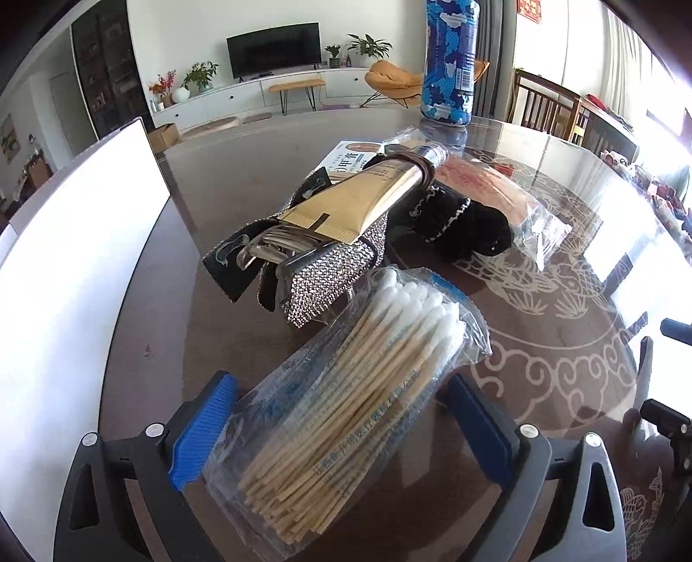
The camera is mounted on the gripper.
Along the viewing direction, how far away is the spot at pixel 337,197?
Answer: It's about 10.3 cm away.
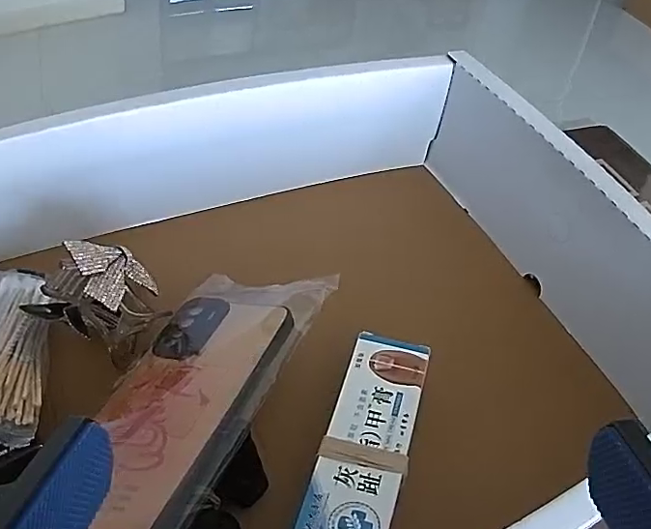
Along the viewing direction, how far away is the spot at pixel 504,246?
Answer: It's about 40.1 cm away.
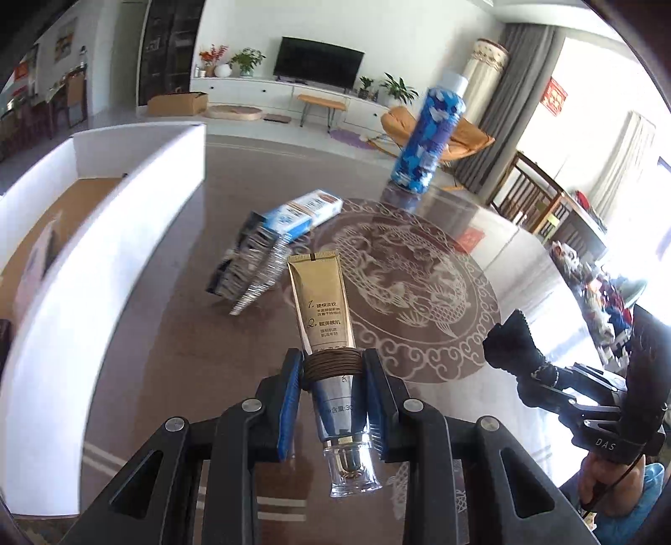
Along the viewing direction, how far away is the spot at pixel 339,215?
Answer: It's about 38.0 cm away.
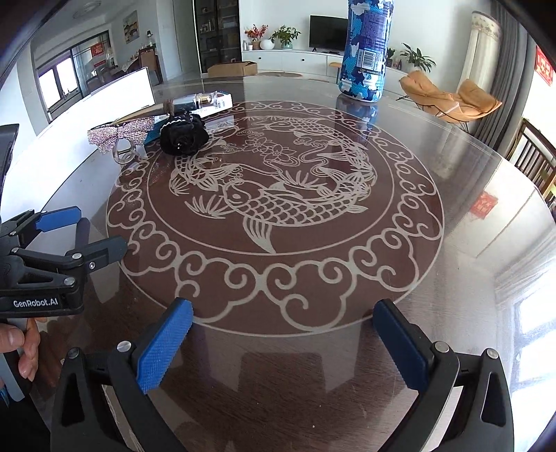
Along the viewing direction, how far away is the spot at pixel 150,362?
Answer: It's about 6.0 cm away.
